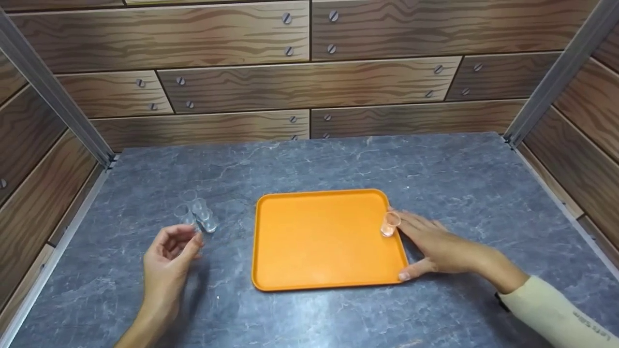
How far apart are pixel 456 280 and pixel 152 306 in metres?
0.52

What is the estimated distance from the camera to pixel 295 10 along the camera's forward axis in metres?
0.52

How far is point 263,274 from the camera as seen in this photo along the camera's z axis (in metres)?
0.51

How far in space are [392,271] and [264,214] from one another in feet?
0.95

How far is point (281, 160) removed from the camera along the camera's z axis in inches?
28.06

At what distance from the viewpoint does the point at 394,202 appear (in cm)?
62.1

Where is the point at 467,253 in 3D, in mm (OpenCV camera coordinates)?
(277, 140, 435)

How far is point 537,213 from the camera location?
0.59 m

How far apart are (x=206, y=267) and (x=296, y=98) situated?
44.0cm

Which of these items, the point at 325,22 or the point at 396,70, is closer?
the point at 325,22

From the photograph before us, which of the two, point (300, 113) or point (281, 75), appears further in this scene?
point (300, 113)

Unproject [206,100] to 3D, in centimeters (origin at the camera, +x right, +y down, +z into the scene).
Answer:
(-23.5, -17.1, 66.4)

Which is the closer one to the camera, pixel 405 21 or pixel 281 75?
pixel 405 21

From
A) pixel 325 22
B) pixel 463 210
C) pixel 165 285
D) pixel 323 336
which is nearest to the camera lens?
pixel 165 285

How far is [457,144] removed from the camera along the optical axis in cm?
74.2

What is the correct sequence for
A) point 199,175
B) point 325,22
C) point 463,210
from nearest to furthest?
1. point 325,22
2. point 463,210
3. point 199,175

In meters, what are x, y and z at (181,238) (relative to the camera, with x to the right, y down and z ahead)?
(-0.208, 0.124, 0.464)

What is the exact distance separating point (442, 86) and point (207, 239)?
2.201 ft

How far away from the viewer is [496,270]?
0.40 metres

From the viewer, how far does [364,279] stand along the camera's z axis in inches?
19.69

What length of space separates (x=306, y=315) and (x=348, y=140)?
469mm

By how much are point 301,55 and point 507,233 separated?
58.9cm

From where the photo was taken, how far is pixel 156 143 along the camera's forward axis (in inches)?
30.24
